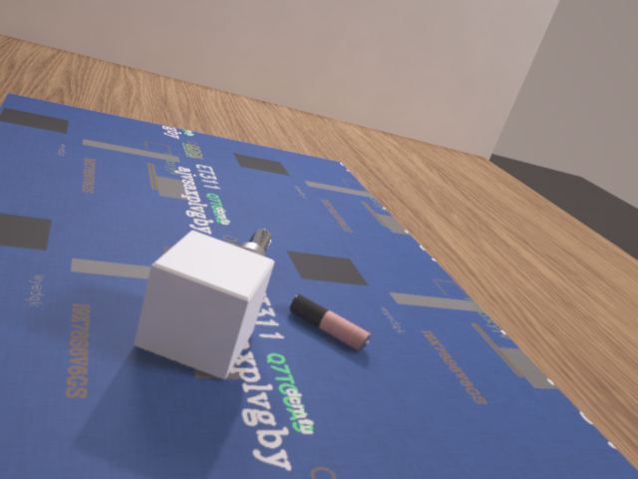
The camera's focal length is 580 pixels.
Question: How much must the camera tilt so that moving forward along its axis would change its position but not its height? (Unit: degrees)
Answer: about 22°

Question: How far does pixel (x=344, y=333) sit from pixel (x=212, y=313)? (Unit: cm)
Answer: about 8.4cm

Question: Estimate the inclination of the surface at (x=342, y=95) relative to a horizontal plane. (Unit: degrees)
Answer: about 90°

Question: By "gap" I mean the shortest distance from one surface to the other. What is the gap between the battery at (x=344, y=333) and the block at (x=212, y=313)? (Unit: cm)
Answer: about 3.1cm

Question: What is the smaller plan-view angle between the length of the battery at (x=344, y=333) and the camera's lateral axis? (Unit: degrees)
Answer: about 29°

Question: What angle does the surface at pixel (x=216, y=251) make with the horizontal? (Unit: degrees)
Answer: about 0°

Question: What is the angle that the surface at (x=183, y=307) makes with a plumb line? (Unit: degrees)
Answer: about 0°

